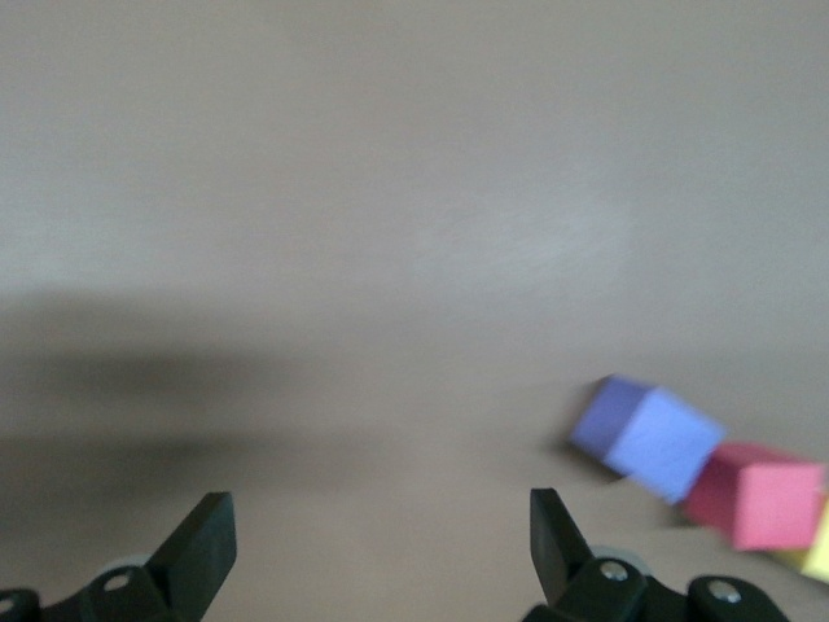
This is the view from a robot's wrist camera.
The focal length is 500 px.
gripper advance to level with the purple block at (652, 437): 16.8 centimetres.
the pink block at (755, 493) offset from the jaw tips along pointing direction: 17.7 centimetres.
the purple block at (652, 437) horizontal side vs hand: Right.
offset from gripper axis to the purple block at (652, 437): Right by 17.1 centimetres, down by 4.4 centimetres.
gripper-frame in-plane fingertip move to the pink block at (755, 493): Right by 25.3 centimetres, down by 9.0 centimetres.
